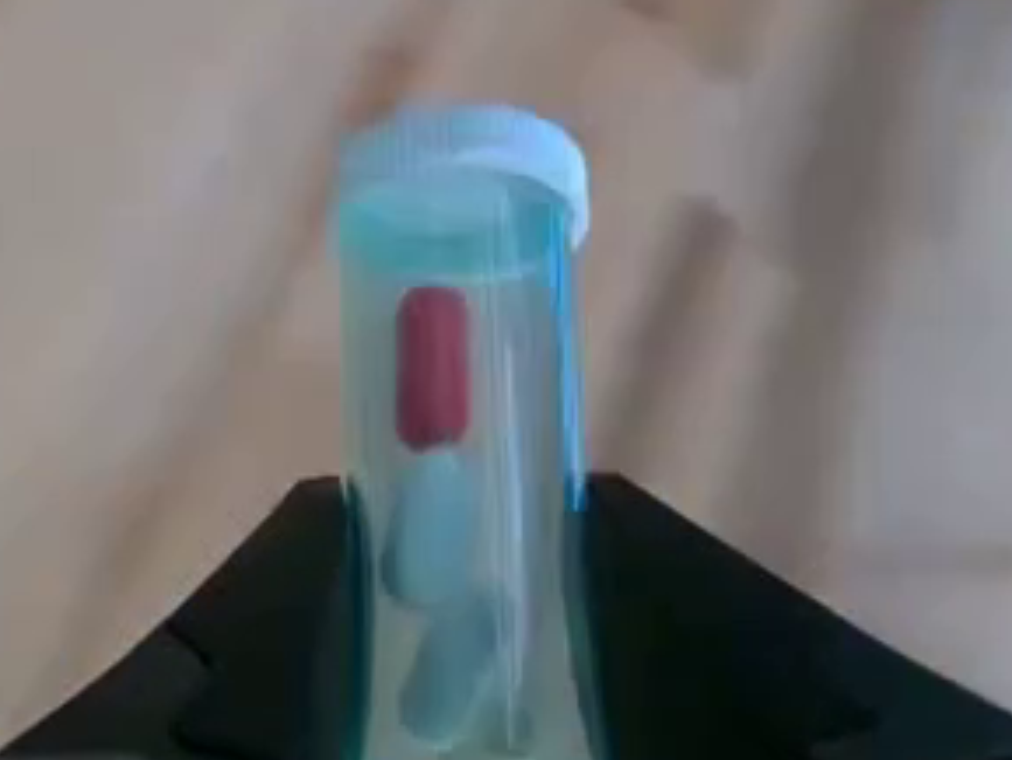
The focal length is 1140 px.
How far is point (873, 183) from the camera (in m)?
0.375
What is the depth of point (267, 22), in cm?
28.0
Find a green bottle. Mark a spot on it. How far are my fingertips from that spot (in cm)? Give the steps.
Where the fingertips would meet: at (473, 526), depth ≈ 10.9 cm
Green bottle: at (453, 523), depth ≈ 9.7 cm
Forward = object depth - fingertip depth = 9.7 - 10.9 = -1.2 cm
Right of the fingertips ≈ -0.3 cm
Down from the fingertips ≈ -0.2 cm
Distance = √(forward² + right² + down²) = √((-1.2)² + (-0.3)² + (-0.2)²) = 1.3 cm
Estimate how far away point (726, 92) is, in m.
0.351
